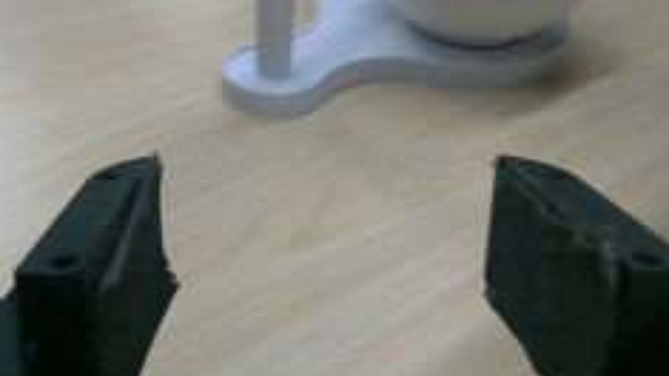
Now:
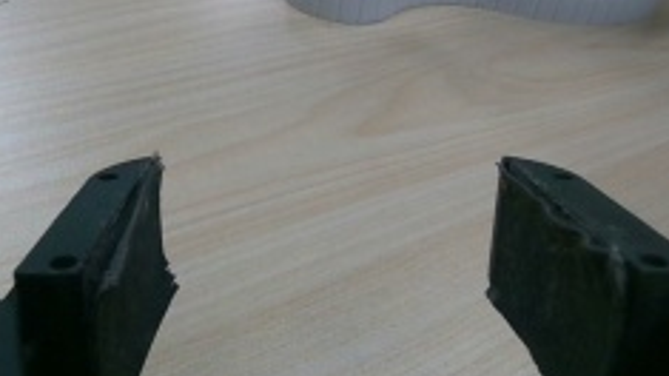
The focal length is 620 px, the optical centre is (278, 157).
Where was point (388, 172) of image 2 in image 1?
[317, 287]
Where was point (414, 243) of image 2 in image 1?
[338, 360]
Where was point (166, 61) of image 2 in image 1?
hidden
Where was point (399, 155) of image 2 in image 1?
[326, 266]
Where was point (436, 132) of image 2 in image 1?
[359, 236]
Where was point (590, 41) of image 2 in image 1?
[499, 107]
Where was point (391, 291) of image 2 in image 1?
out of view
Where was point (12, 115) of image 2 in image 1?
out of view
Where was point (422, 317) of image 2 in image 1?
out of view
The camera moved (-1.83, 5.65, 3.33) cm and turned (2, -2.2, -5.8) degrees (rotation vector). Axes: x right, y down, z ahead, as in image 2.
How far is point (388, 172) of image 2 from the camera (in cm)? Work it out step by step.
Same point in image 1: (317, 287)
Lens distortion: small
Without the rotation = (317, 287) rotated by (-2, 2.2, 5.8) degrees = (327, 315)
Parallax in y = 315 - 172 = 143 px
Pixels from centre = 315 - 157 = 158 px
Depth = (focal length · move down - pixels from centre · move ahead) / parallax = (620 · 5.65 - 158 · 3.33) / 143 = (3503 - 526.14) / 143 = 2976.86 / 143 = 20.8 cm
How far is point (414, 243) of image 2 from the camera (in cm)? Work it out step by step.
Same point in image 1: (338, 360)
Lens distortion: small
Without the rotation = (338, 360) rotated by (-2, 2.2, 5.8) degrees = (341, 391)
Parallax in y = 391 - 243 = 148 px
Pixels from centre = 391 - 157 = 234 px
Depth = (focal length · move down - pixels from centre · move ahead) / parallax = (620 · 5.65 - 234 · 3.33) / 148 = (3503 - 779.22) / 148 = 2723.78 / 148 = 18.4 cm
